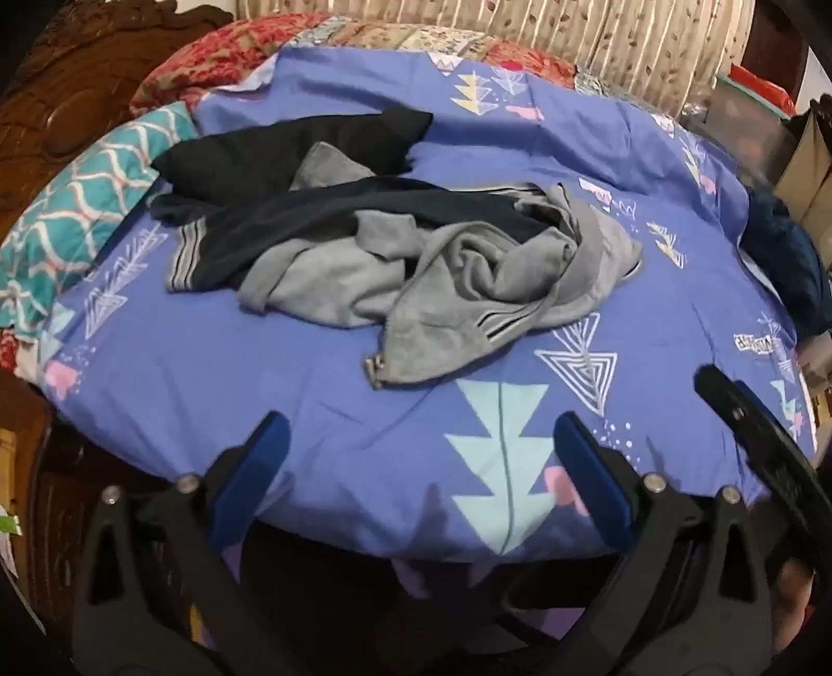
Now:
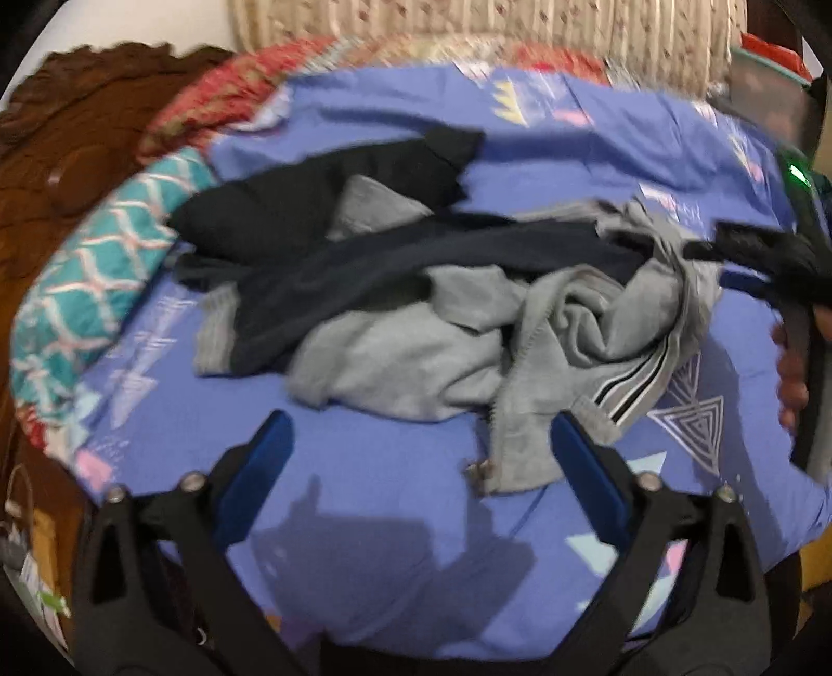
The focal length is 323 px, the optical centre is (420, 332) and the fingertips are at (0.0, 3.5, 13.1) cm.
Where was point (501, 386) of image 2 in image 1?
[397, 299]
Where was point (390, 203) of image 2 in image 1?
[343, 166]
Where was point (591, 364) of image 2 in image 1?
[480, 298]
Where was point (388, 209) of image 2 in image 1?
[341, 171]
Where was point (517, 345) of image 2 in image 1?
[415, 272]
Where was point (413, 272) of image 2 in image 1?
[345, 212]
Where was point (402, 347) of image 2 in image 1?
[327, 265]
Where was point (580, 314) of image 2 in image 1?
[473, 258]
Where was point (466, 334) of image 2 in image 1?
[378, 261]
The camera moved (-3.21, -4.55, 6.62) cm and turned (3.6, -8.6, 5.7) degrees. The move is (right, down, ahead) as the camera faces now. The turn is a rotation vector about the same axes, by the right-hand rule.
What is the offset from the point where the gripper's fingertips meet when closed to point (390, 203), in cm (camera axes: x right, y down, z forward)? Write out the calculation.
Match in image 1: (343, 166)
Lens distortion: too large to triangulate
Depth by eye ≈ 32.7 cm
Right of the camera ≈ -3.2 cm
Down from the camera ≈ -13.9 cm
From the fingertips = (right, down, depth) − fingertips = (-3.2, -13.9, 32.7) − (0.0, 3.5, 13.1) = (-3.2, -17.4, 19.6) cm
Between the fingers? no
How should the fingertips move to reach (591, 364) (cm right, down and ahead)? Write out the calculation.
Match in image 1: (480, 298)
Lens distortion: too large to triangulate
Depth by eye ≈ 22.5 cm
Right of the camera ≈ 13.3 cm
Down from the camera ≈ 2.5 cm
From the fingertips = (right, down, depth) − fingertips = (13.3, 2.5, 22.5) − (0.0, 3.5, 13.1) = (13.3, -1.0, 9.4) cm
Between the fingers? no
